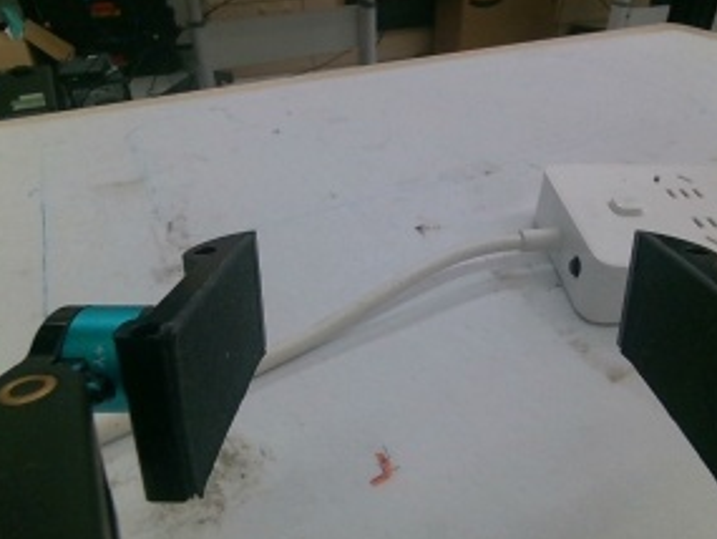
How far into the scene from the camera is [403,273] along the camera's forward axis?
227 mm

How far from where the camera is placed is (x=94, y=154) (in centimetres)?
35.9

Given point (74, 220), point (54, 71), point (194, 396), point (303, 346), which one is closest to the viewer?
point (194, 396)

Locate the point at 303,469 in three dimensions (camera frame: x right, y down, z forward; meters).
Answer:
(-0.017, 0.062, 0.171)

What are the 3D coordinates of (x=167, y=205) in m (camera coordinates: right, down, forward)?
(-0.103, -0.035, 0.304)

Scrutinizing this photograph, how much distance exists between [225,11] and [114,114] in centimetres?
197.7

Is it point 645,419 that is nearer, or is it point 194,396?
point 194,396

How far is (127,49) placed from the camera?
8.120 ft

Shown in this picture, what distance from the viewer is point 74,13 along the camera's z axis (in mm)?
2352

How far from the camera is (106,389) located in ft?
0.258

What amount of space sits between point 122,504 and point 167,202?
18.2cm

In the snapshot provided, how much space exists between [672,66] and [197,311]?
0.555 meters

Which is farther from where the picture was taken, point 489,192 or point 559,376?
point 489,192

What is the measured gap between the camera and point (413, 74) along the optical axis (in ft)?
1.575

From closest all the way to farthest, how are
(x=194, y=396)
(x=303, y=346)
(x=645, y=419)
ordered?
(x=194, y=396)
(x=645, y=419)
(x=303, y=346)

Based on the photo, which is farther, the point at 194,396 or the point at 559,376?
the point at 559,376

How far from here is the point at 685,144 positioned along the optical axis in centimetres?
35.2

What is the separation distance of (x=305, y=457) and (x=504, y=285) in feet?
0.380

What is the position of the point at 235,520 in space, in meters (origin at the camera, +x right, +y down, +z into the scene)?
(-0.035, 0.071, 0.158)

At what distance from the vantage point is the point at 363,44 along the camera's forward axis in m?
1.932

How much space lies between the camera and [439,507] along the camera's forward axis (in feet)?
0.519

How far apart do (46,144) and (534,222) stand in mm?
317

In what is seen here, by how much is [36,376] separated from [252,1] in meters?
2.383
